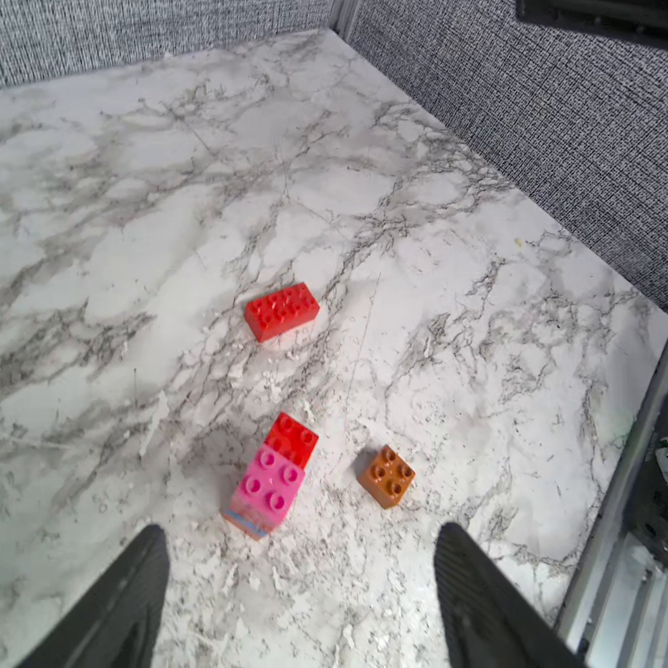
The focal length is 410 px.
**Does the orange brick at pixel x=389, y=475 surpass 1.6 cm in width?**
yes

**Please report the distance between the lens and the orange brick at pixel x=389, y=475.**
30.9 cm

